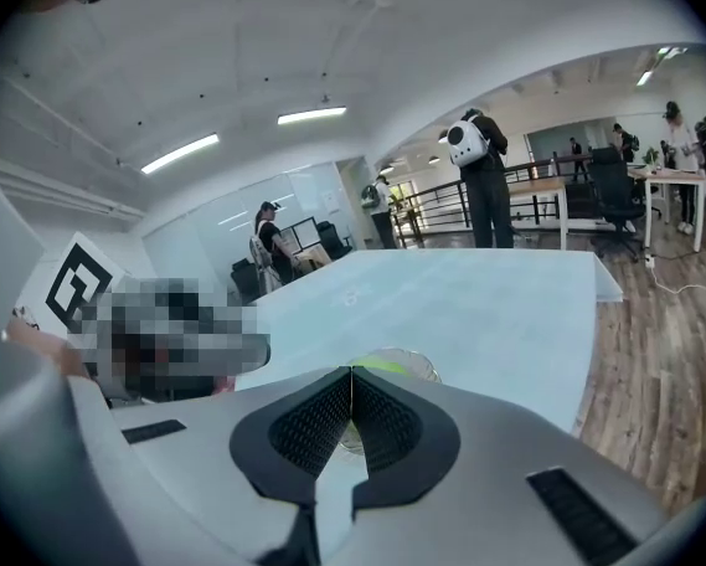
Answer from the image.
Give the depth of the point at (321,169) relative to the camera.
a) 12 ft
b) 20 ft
a
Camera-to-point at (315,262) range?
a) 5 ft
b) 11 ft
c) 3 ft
b
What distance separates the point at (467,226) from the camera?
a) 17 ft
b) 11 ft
b
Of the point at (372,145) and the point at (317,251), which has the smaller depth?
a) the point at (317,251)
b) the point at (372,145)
a
